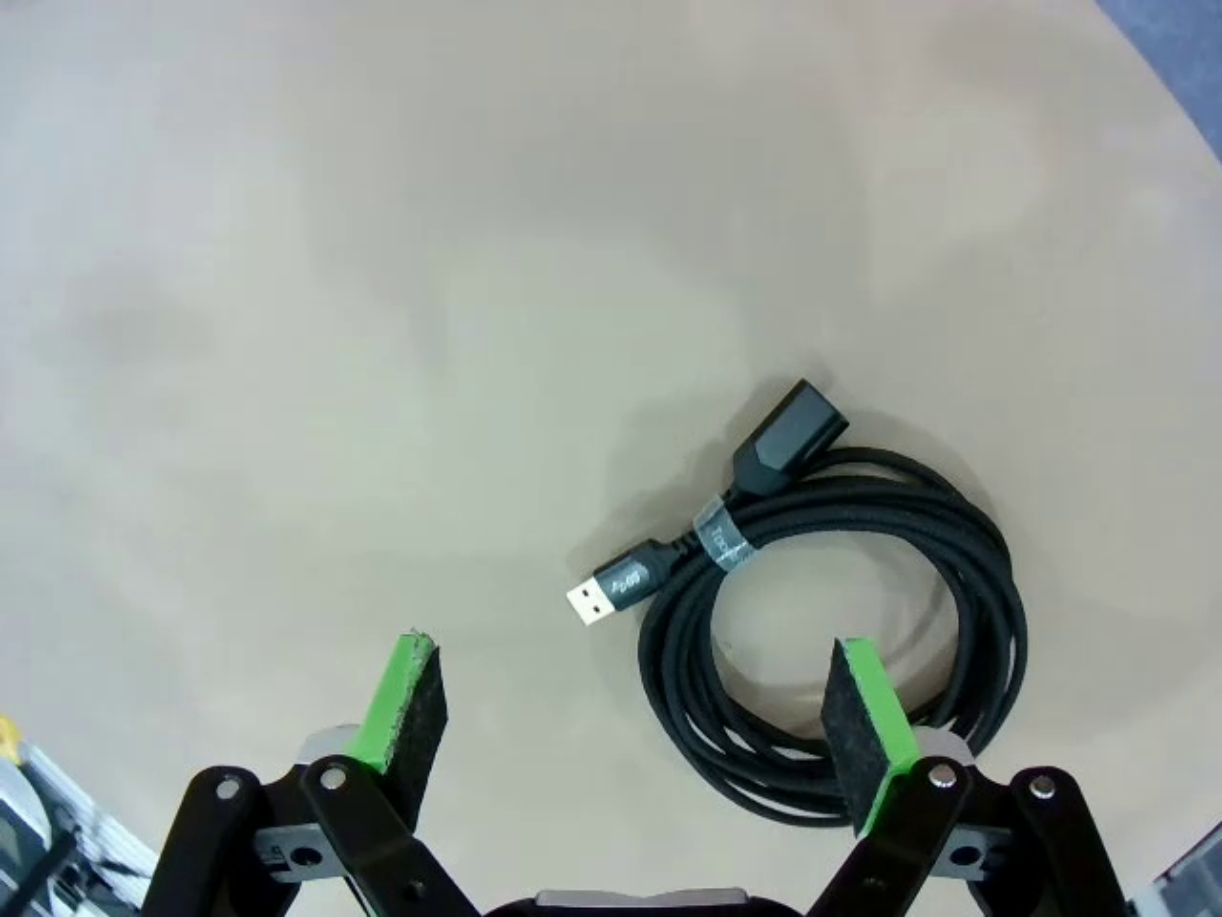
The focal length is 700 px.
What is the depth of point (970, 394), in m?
0.181
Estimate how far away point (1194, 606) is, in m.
0.194
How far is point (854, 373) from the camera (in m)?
0.184
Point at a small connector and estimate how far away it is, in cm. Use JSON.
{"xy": [625, 581], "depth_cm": 19.9}
